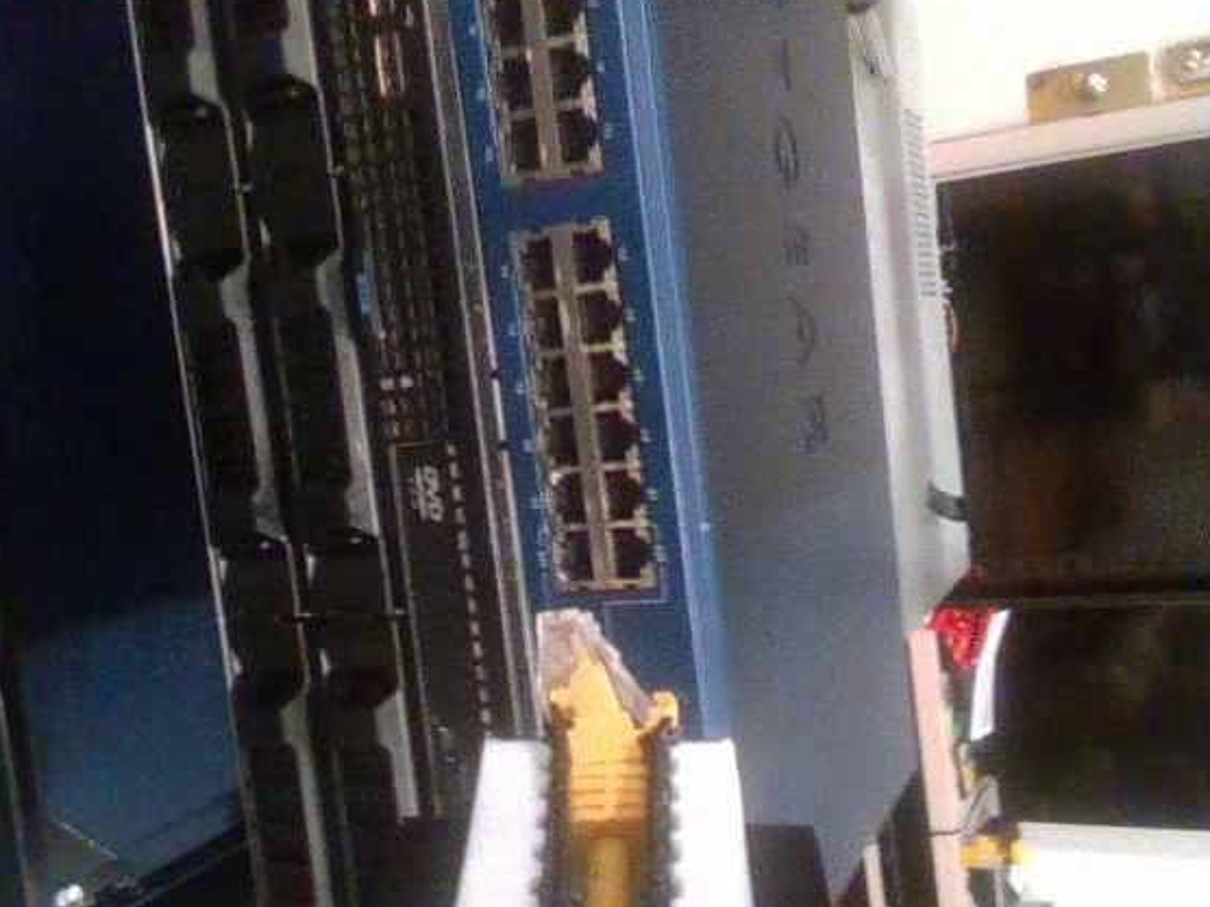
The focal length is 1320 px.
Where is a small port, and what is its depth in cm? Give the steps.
Location: (577, 131)
Edge pixels: (576, 109), (576, 164)
Size in pixels = 164 - 109 = 55 px
True size ~ 1.2 cm
Distance = focal length * true size / size in pixels = 1320 * 1.2 / 55 = 28.8 cm
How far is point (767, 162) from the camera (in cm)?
38.9
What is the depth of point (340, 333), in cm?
32.5
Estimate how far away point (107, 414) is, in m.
0.439
